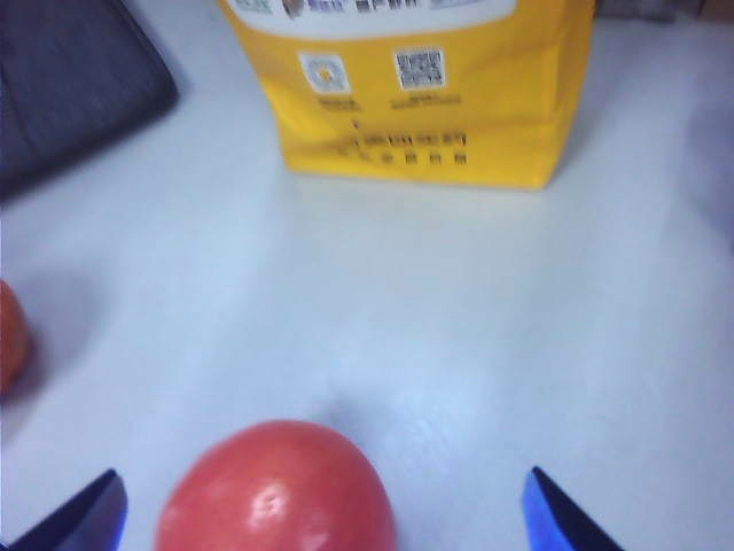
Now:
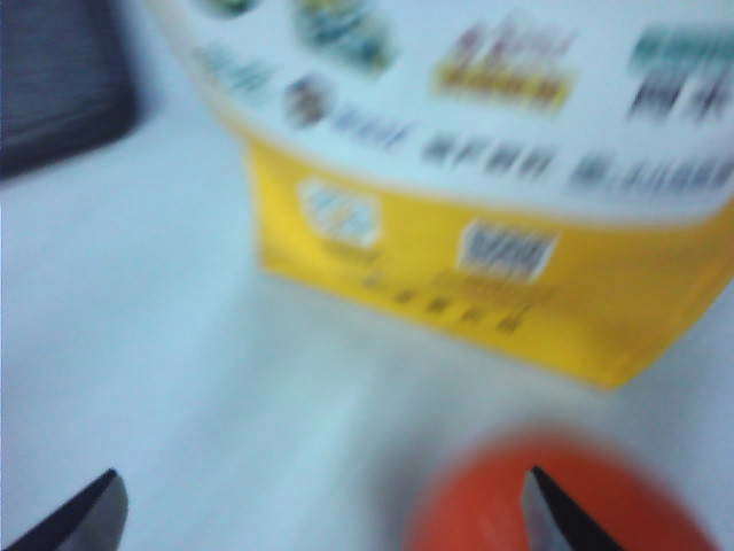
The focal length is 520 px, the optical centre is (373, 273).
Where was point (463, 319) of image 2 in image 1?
[431, 163]
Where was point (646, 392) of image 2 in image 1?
[567, 186]
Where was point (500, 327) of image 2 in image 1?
[456, 161]
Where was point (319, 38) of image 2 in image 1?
out of view
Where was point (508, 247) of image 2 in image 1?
[421, 62]
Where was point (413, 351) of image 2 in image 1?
[402, 197]
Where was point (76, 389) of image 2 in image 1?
[180, 265]
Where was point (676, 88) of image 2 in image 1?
out of view
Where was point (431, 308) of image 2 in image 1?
[408, 160]
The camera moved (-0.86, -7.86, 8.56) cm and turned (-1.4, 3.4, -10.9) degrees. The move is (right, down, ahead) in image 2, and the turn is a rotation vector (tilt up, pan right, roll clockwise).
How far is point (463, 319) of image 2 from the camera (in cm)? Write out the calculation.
Same point in image 1: (431, 163)
Lens distortion: small
With the camera's turn undone = (431, 163) rotated by (1.4, -3.4, 10.9) degrees = (421, 160)
Disparity in y = 160 - 319 = -159 px
Pixels from centre = 160 - 273 = -113 px
Depth = (focal length * move down - pixels from centre * move ahead) / disparity = (520 * (-7.86) - (-113) * 8.56) / (-159) = (-4087.2 - (-967.28)) / (-159) = -3119.92 / (-159) = 19.6 cm
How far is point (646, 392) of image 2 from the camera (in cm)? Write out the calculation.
Same point in image 1: (567, 186)
Lens distortion: small
With the camera's turn undone = (567, 186) rotated by (1.4, -3.4, 10.9) degrees = (547, 210)
Disparity in y = 210 - 392 = -182 px
Pixels from centre = 210 - 273 = -63 px
Depth = (focal length * move down - pixels from centre * move ahead) / disparity = (520 * (-7.86) - (-63) * 8.56) / (-182) = (-4087.2 - (-539.28)) / (-182) = -3547.92 / (-182) = 19.5 cm
